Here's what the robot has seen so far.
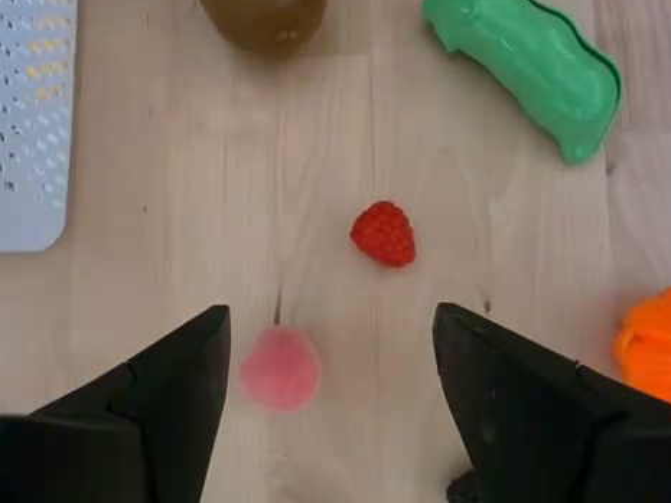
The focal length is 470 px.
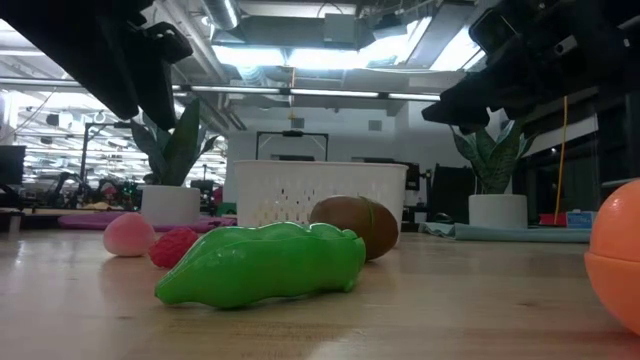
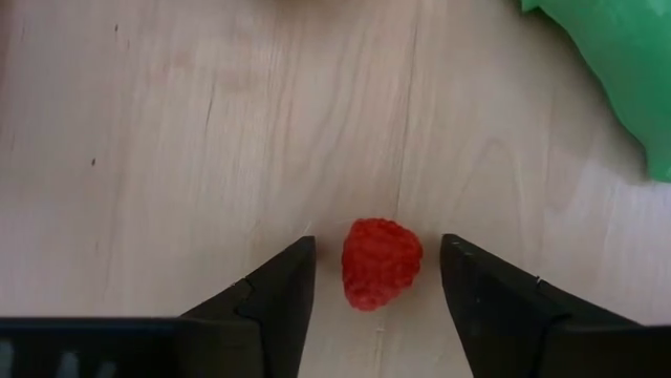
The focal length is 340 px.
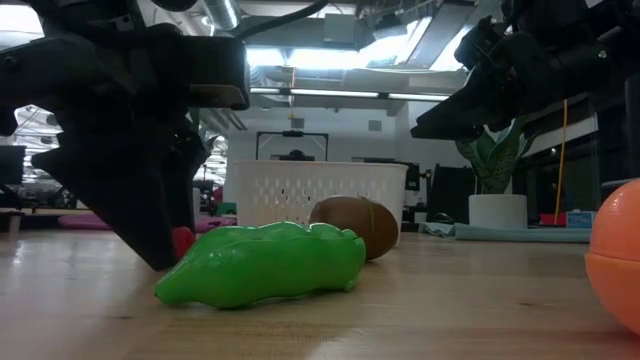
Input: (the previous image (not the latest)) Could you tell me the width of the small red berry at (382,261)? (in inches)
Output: 0.9 inches
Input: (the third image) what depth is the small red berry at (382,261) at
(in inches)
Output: 3.8 inches
